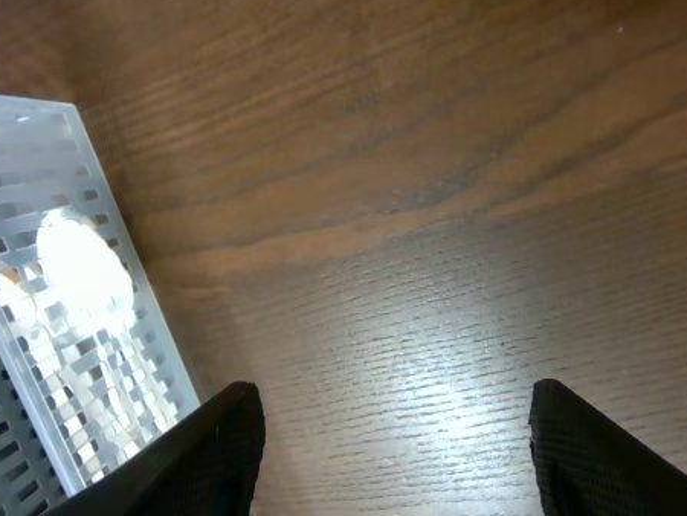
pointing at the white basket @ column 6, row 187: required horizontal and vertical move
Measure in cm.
left: 16.5cm / up: 0.4cm
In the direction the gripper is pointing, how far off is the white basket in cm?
12.9cm
